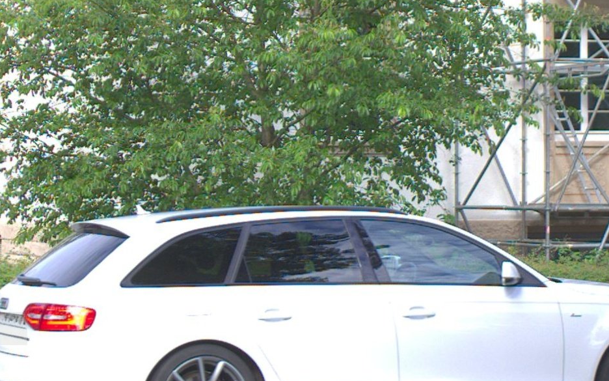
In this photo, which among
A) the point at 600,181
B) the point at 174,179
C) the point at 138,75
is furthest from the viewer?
the point at 600,181

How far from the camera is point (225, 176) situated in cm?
2745

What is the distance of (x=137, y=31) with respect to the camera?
1010 inches

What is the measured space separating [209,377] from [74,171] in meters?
14.6

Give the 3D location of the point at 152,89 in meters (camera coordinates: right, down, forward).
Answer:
(-1.80, -1.19, 26.33)

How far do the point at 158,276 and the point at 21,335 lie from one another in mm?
830

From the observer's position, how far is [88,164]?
88.6ft

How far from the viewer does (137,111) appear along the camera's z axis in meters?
26.7

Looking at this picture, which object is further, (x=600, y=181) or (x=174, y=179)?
(x=600, y=181)

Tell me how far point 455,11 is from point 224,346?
14.7 m

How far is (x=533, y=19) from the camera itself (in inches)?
1073

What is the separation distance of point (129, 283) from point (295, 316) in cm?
98

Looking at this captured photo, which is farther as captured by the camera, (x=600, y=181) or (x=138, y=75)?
(x=600, y=181)

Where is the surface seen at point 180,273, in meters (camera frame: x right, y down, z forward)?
(-0.70, 0.46, 12.55)

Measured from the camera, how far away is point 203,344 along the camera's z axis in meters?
12.4

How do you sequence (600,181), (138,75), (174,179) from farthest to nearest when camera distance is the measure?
(600,181) > (174,179) > (138,75)

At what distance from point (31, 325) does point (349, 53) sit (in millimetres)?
13317

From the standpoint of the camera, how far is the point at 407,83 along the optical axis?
2526cm

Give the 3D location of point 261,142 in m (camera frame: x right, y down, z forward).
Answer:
(-0.51, -0.56, 26.11)

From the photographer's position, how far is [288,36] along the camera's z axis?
27.6m

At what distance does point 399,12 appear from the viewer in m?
28.0

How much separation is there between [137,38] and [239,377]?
43.7 feet
